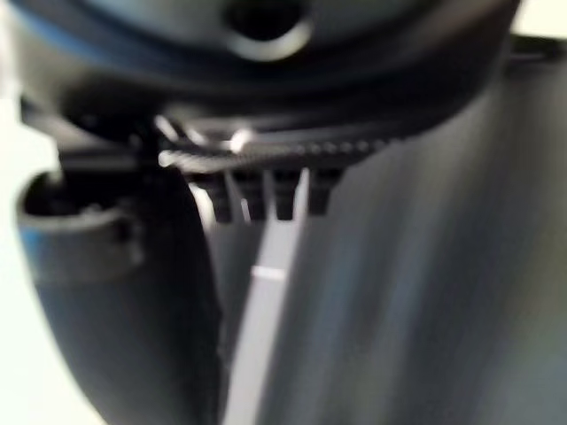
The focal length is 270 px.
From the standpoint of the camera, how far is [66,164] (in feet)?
0.191

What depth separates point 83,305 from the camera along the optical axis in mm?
62

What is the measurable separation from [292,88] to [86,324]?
0.233 ft

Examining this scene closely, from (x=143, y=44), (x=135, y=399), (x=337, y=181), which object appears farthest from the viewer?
(x=337, y=181)

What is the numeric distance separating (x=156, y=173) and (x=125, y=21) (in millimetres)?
29

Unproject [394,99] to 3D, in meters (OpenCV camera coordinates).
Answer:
(0.022, -0.024, 0.052)

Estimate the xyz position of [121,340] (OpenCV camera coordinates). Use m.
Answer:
(-0.039, 0.029, 0.065)

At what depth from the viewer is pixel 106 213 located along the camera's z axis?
55mm

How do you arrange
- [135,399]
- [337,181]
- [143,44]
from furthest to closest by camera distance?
[337,181], [135,399], [143,44]

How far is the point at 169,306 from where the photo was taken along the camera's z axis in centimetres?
6.5

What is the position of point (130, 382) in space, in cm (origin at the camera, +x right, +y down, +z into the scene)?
(-3.9, 4.2, 6.9)

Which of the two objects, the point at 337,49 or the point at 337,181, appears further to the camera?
the point at 337,181

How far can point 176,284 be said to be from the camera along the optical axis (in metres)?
0.066

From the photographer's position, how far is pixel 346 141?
6.1 cm

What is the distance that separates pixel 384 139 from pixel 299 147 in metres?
0.020

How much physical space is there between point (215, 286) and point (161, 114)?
0.167 ft

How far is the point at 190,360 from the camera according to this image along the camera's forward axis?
72mm

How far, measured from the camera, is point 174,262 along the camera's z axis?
2.54 inches

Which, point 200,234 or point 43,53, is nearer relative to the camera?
point 43,53

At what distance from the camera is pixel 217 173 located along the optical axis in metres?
0.091

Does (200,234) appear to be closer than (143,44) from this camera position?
No
